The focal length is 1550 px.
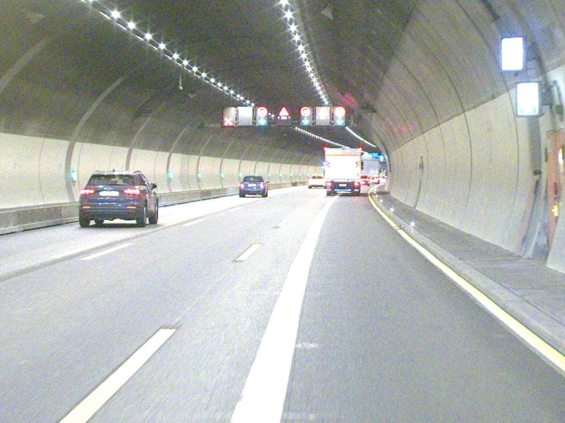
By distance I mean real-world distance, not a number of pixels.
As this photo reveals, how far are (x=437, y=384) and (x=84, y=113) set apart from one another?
205ft

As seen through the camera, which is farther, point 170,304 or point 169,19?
point 169,19

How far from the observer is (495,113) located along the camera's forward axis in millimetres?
35159

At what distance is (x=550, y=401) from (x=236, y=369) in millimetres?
2503

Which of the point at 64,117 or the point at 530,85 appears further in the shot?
the point at 64,117

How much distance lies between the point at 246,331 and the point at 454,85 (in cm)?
2857

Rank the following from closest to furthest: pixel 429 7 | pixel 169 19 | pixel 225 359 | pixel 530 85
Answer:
1. pixel 225 359
2. pixel 530 85
3. pixel 429 7
4. pixel 169 19

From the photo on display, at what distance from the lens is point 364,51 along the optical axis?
6220 cm

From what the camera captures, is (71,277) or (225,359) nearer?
(225,359)

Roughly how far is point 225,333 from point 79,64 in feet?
162

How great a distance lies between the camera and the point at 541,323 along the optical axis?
616 inches

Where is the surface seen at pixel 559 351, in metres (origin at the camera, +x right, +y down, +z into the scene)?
(2.46, 1.24, 13.72)

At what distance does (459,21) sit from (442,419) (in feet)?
77.9

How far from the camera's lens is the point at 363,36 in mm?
56948

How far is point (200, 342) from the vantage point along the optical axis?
1359 centimetres

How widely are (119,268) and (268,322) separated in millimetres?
7562

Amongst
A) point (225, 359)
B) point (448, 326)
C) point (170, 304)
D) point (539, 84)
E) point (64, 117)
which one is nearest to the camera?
point (225, 359)

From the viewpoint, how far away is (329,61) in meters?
78.4

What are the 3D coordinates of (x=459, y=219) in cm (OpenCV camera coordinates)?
(511, 24, 4446)

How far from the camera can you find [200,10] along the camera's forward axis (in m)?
63.3

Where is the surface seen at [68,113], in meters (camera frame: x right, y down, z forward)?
(-9.51, -4.33, 69.06)

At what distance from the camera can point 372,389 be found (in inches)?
428

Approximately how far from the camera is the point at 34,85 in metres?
59.7
